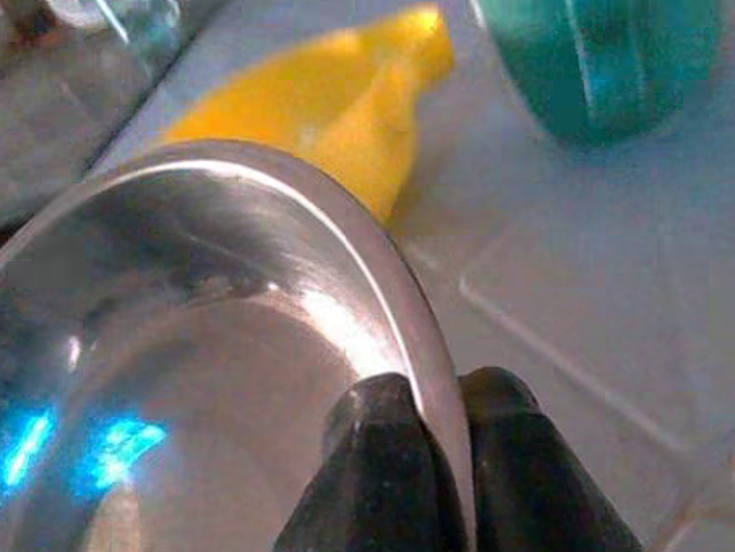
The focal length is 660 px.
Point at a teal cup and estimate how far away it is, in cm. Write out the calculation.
Pixel: (602, 51)
Opposite edges: (503, 60), (714, 60)
Size in pixels = 714 - 503 = 211 px
Real size: about 6.0 cm
Distance from the camera = focal length * real size / size in pixels = 660 * 6.0 / 211 = 18.8 cm
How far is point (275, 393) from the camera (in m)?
0.136
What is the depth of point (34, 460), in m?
0.164
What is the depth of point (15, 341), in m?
0.157
